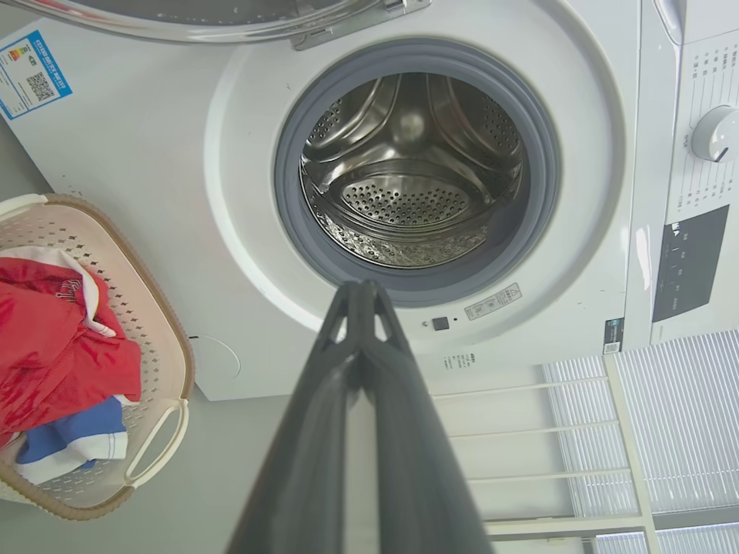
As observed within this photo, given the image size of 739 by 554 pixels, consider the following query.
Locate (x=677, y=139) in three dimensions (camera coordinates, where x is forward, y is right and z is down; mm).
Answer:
(386, 333, -149)

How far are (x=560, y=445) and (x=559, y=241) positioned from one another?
53.64 inches

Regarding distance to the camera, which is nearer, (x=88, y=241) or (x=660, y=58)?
(x=660, y=58)

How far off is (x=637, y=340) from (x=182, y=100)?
67.0 centimetres

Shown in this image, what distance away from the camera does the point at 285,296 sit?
56.3cm

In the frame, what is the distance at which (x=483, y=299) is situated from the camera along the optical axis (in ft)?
1.75

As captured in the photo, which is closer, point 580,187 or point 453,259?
point 580,187

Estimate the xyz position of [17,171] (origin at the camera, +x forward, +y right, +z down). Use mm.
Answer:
(471, -456, -137)

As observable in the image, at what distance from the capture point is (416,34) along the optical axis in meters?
0.37

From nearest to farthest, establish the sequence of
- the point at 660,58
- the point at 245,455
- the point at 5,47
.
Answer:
the point at 660,58 < the point at 5,47 < the point at 245,455

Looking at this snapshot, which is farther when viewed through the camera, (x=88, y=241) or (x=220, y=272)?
(x=220, y=272)

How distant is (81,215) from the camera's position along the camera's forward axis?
1.357 feet

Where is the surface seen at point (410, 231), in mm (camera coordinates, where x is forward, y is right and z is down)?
(532, 57, -65)

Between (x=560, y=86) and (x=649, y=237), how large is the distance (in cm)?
22.1

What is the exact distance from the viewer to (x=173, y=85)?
1.314ft

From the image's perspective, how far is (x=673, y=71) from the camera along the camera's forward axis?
0.35 meters

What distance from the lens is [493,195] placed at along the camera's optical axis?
46.6cm

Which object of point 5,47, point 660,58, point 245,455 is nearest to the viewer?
point 660,58

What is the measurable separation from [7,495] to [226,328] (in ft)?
1.00

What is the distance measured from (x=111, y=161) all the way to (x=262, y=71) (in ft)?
0.75

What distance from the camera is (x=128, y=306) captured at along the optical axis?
492mm

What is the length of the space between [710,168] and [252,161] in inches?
21.16

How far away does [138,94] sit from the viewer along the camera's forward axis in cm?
41.0
